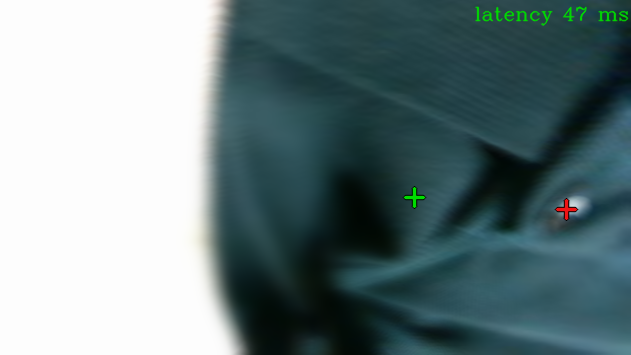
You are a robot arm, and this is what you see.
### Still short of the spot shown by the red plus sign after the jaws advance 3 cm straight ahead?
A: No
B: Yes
A

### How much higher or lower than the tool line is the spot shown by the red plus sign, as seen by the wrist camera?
1.9 cm up

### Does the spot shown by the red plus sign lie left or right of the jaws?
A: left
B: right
B

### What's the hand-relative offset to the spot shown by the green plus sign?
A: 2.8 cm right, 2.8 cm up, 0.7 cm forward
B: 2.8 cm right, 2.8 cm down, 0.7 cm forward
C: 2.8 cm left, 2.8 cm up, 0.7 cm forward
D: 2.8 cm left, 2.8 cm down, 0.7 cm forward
A

